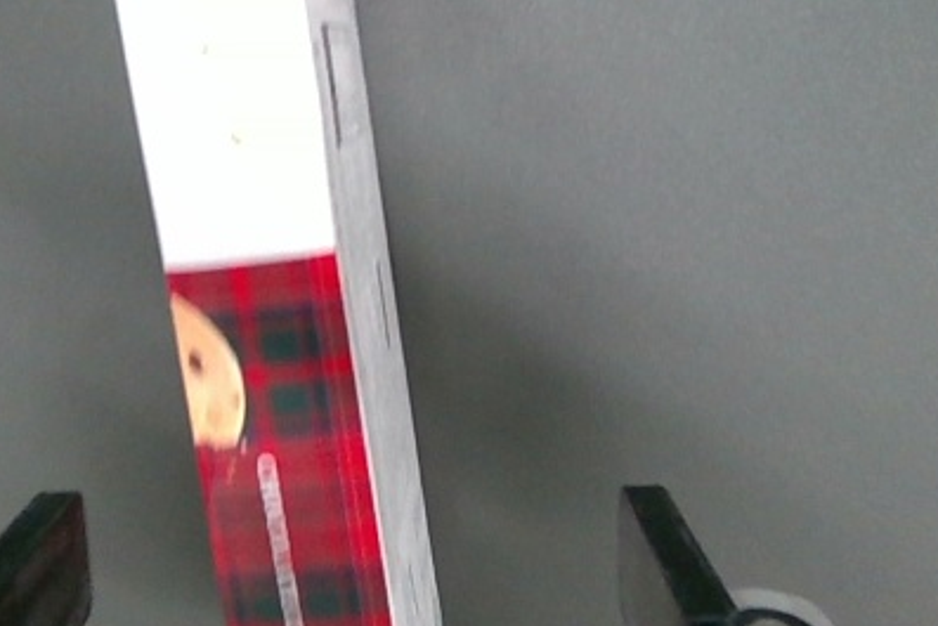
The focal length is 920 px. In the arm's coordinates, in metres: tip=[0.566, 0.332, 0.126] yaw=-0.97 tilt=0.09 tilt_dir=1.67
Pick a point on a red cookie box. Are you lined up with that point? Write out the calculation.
Red cookie box: pixel (251, 329)
Spot straight below the gripper: (375, 402)
Error right in the picture ≈ -0.025 m
Error up in the picture ≈ 0.020 m
Picture right, in the arm's axes = (cos(yaw), sin(yaw)) = (cos(-0.97), sin(-0.97)) = (0.565, -0.825)
Picture up, in the arm's axes = (-sin(yaw), cos(yaw)) = (0.825, 0.565)
Move = error right × picture right + error up × picture up = -0.025 × (0.565, -0.825) + 0.020 × (0.825, 0.565) = (0.002, 0.032) m
Target = tip + move = (0.566, 0.332) + (0.002, 0.032) = (0.568, 0.364) m
Length of the move = √(0.002² + 0.032²) = 0.032 m
Lined up (within 0.02 m)? 0.032 ≥ 0.02, so no
